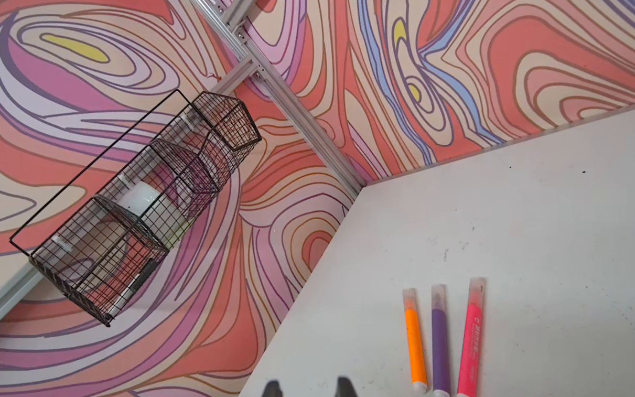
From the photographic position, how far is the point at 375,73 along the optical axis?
0.667 meters

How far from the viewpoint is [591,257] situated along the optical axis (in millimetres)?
353

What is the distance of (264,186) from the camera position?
0.763 m

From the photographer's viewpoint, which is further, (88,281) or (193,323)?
(193,323)

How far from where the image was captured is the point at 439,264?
0.488m

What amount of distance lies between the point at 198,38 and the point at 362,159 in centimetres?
43.6

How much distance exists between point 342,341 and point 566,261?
29.4 centimetres

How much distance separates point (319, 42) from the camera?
0.689 metres

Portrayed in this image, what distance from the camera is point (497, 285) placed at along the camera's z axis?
15.87 inches

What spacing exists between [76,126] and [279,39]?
0.412 m

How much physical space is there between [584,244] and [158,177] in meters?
0.617

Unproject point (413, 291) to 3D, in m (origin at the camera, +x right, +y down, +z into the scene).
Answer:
(0.129, 0.118, 0.482)

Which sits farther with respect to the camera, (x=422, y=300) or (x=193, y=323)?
(x=193, y=323)

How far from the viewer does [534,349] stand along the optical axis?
32.9 centimetres

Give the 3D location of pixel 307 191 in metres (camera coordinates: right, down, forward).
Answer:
(-0.028, -0.015, 0.821)

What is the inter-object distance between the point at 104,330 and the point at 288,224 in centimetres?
38.4

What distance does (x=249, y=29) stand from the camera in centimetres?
75.5

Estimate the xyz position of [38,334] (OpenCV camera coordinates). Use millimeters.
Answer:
(-425, 194, 518)

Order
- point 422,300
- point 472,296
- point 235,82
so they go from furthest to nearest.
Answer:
1. point 235,82
2. point 422,300
3. point 472,296

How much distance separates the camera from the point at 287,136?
0.815m

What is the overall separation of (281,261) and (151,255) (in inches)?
10.72

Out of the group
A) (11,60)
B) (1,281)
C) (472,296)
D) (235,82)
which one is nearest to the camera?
(472,296)

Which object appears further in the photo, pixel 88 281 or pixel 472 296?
pixel 88 281
